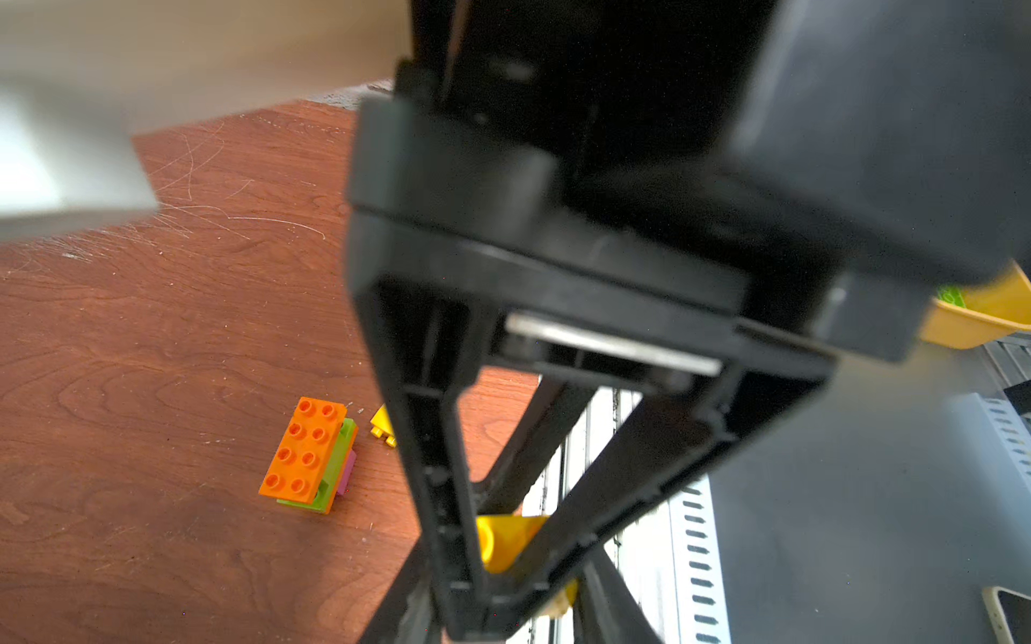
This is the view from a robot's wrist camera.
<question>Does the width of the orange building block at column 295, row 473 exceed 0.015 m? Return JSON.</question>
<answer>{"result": true}</answer>
